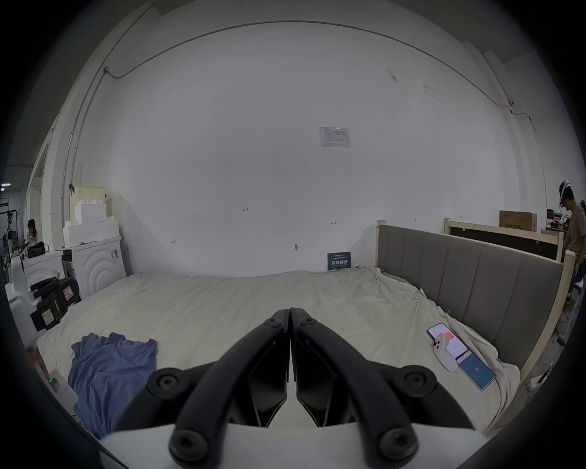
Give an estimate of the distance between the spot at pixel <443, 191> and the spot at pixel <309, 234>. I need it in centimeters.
Best guess: 136.6 centimeters.
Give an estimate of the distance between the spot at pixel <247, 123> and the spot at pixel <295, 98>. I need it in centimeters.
Best guess: 42.3 centimeters.
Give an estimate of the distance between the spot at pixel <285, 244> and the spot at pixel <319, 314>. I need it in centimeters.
Best guess: 63.4 centimeters.
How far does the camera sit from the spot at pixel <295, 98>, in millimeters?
The camera is 1075 millimeters from the spot at pixel <295, 98>.
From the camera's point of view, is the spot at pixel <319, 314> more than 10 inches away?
yes
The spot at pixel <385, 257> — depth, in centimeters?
It's roughly 101.5 centimeters from the lens.
